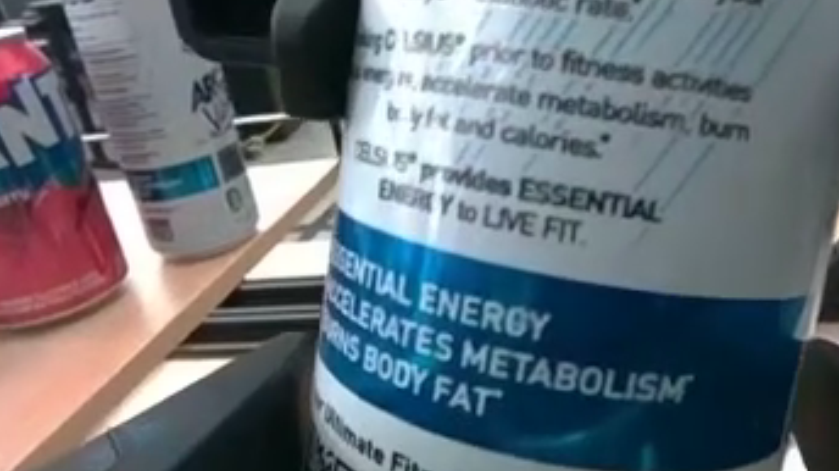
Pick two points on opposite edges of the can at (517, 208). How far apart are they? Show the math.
Physical size ≈ 4.7 cm
Edge pixels: (340, 187), (826, 246)
Size in the image = √((826 − 340)² + (246 − 187)²) = 490 px
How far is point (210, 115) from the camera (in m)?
0.379
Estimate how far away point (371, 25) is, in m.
0.077
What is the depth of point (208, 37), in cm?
14.9
